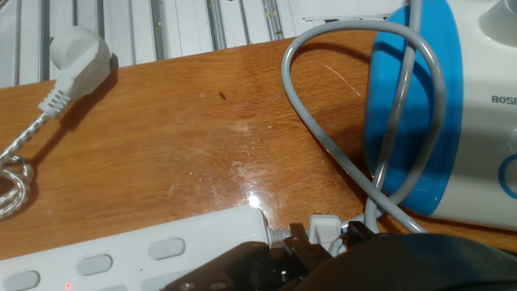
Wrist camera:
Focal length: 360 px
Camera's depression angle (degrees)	71
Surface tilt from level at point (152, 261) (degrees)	3
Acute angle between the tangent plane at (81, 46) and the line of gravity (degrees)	59
